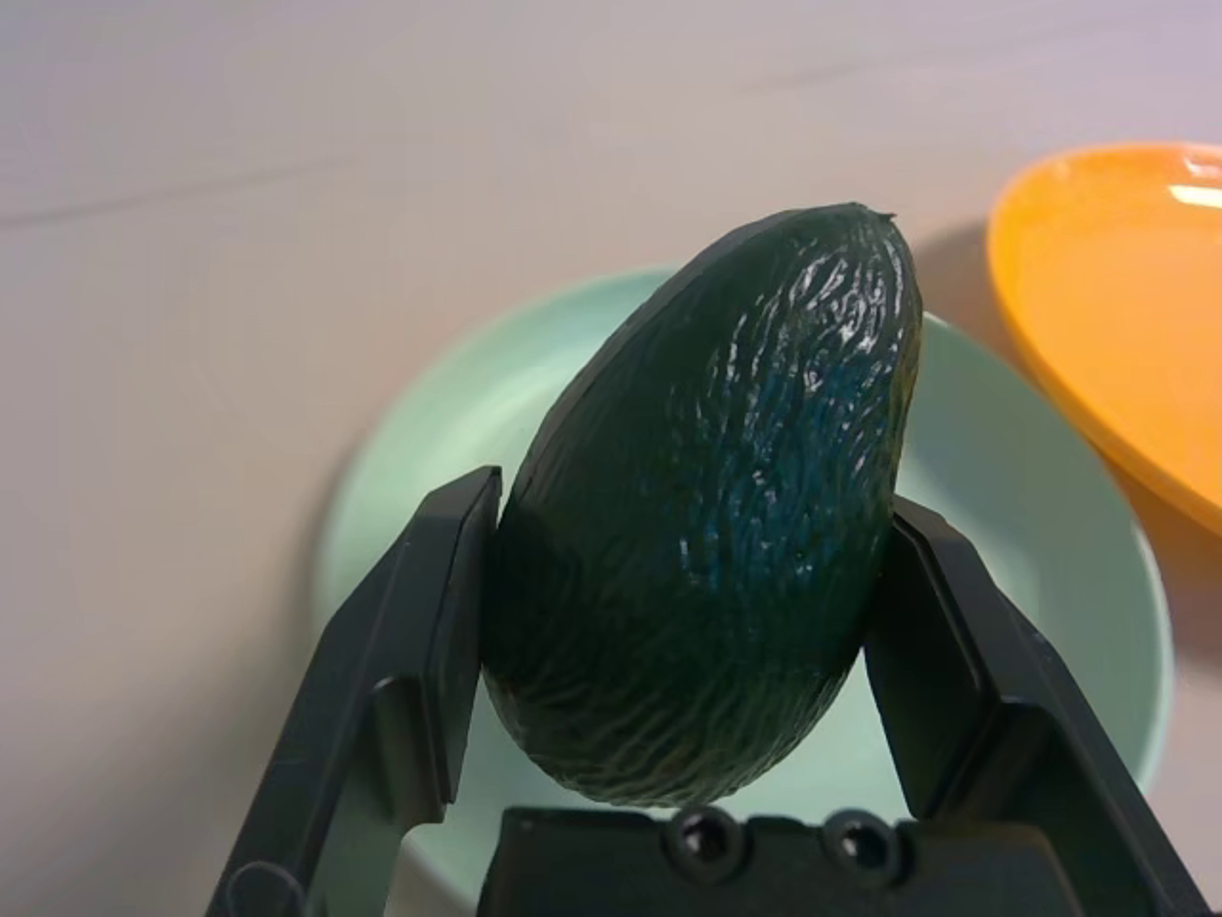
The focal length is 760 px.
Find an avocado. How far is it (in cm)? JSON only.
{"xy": [690, 543], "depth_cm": 8.8}
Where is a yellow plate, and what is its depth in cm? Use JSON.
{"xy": [1104, 234], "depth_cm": 23.2}
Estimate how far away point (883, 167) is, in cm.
27.2
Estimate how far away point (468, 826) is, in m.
0.135
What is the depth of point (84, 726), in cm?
17.2
